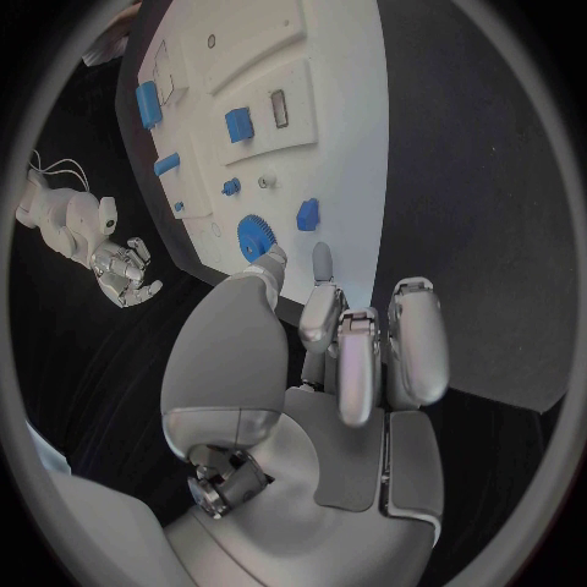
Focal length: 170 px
distance from the gear near x=253, y=231 to pixel x=387, y=171 ... 158 mm
depth reading for the gear near x=253, y=231 ... 203 mm
range delta pixel x=192, y=299 minus pixel x=387, y=171 ... 868 mm
pixel x=328, y=234 observed depth ... 170 mm
